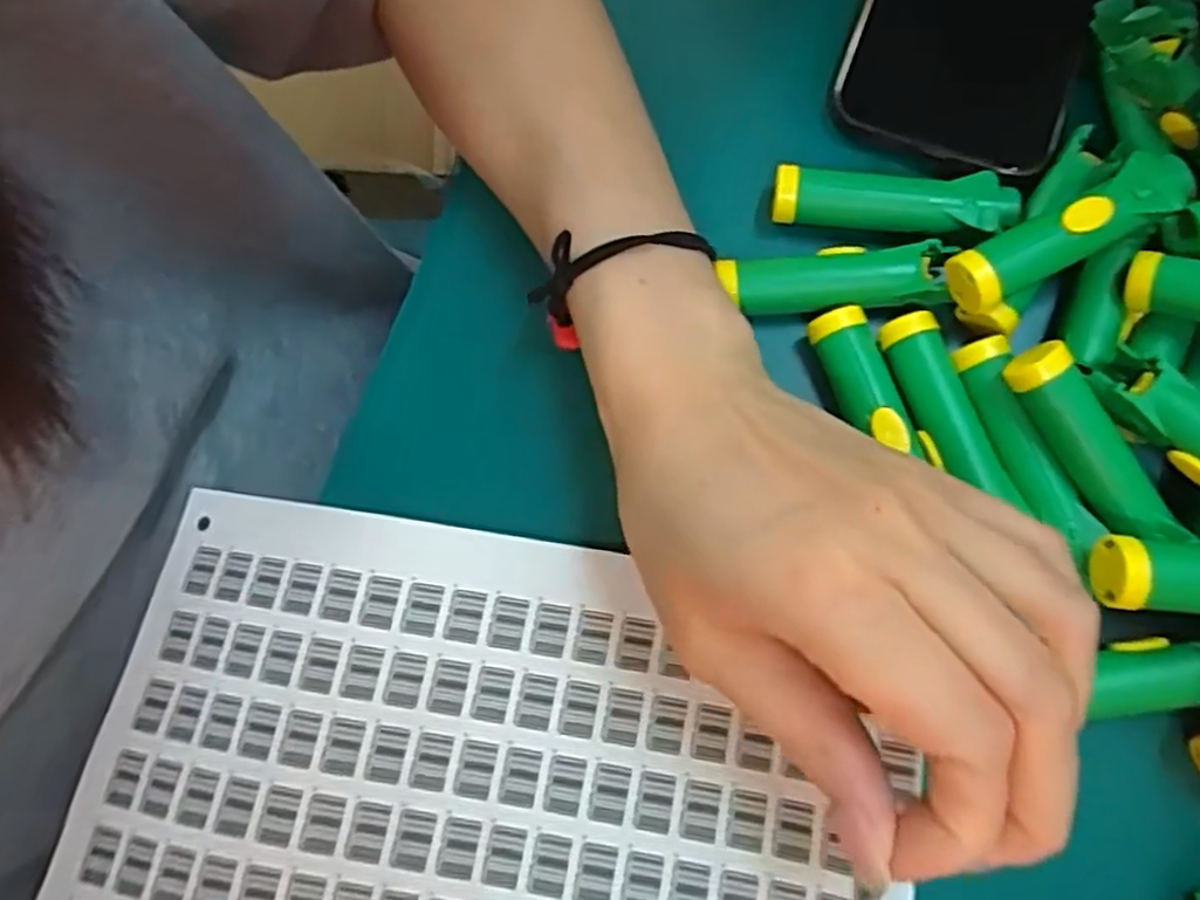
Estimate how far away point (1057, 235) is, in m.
0.258
